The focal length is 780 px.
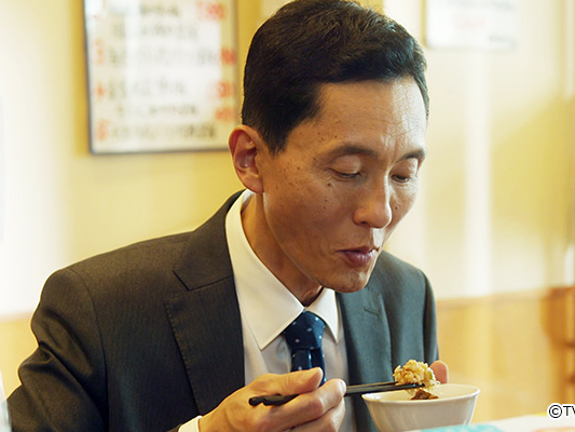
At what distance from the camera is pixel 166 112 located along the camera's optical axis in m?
3.15

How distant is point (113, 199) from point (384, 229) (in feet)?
6.36

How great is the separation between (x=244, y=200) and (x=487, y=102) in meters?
1.84

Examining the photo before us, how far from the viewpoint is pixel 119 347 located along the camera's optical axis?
1.44 m

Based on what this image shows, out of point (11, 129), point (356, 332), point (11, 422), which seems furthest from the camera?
point (11, 129)

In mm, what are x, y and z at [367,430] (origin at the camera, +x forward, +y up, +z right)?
(1523, -419, 156)

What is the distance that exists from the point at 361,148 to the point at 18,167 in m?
1.99

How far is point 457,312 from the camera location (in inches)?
126

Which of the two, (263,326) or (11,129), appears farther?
(11,129)

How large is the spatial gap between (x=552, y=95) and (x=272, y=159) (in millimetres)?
2348

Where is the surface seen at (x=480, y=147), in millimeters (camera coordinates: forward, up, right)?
(3209, 283, 798)

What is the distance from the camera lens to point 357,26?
133 cm

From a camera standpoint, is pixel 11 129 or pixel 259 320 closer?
pixel 259 320

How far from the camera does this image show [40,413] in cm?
131

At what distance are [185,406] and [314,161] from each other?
524 mm

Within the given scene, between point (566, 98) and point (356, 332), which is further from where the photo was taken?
point (566, 98)

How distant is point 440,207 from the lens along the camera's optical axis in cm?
314

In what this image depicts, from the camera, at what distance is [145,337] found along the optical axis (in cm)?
147

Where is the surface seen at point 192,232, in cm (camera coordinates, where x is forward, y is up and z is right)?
(165, -4, -20)

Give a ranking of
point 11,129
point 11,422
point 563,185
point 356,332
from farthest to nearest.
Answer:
point 563,185
point 11,129
point 356,332
point 11,422

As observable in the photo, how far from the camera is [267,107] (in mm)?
1374

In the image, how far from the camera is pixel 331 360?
1.59m

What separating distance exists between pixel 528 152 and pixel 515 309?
68 centimetres
